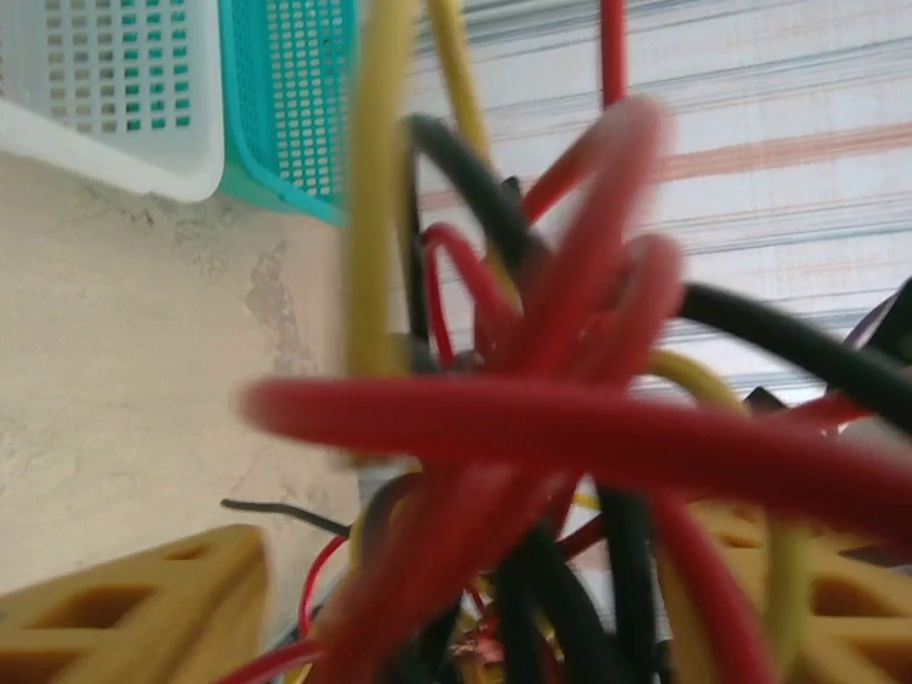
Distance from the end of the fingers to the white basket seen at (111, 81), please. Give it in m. About 0.347 metres.
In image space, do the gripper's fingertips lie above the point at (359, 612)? Yes.
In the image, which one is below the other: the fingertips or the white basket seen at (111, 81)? The fingertips.
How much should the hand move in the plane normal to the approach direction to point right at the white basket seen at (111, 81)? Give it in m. Left by 0.197 metres, then up by 0.066 metres.
